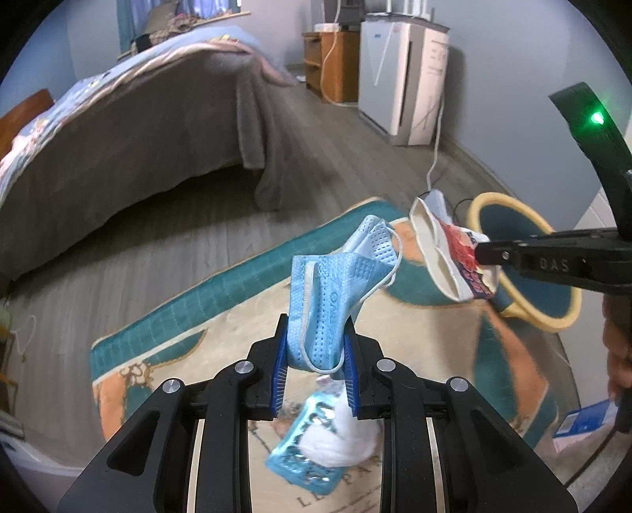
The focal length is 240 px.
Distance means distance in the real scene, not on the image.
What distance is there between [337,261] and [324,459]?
0.180 meters

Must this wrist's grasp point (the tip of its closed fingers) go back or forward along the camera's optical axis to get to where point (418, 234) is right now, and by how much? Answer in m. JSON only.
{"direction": "forward", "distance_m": 0.049}

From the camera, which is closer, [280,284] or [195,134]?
[280,284]

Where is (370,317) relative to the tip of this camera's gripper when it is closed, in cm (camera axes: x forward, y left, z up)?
(12.8, -6.0, -2.8)

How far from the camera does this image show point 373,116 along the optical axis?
3.328 ft

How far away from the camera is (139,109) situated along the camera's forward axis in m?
0.404

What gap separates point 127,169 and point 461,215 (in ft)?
3.406

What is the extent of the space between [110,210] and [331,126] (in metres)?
1.035

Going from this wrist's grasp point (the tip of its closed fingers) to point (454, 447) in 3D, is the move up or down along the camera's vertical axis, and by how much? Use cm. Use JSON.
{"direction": "down", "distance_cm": 1.7}

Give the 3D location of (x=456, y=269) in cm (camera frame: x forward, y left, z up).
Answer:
(15.2, -9.9, -0.6)

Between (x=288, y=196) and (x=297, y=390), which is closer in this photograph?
(x=297, y=390)

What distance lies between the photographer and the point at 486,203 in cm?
32.5

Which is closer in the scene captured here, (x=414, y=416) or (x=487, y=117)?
(x=414, y=416)

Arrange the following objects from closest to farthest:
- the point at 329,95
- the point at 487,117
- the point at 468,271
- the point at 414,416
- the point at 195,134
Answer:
the point at 414,416 → the point at 468,271 → the point at 195,134 → the point at 487,117 → the point at 329,95

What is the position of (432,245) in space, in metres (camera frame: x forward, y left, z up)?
(0.165, -0.085, 0.011)

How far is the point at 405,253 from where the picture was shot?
302 millimetres

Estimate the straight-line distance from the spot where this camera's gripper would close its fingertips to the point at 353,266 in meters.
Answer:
0.044

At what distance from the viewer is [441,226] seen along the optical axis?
0.177 metres

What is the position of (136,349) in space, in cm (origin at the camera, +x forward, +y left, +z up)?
(22.3, 22.0, -10.9)

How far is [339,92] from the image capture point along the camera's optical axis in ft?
4.173

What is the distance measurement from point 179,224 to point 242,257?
28.5cm

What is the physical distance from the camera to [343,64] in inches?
43.66

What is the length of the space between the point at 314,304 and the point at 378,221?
0.056m

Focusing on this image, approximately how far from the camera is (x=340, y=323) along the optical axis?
99 mm

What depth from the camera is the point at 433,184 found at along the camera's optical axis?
0.785m

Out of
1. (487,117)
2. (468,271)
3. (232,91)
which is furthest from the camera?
(487,117)

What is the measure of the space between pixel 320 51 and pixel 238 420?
1643 mm
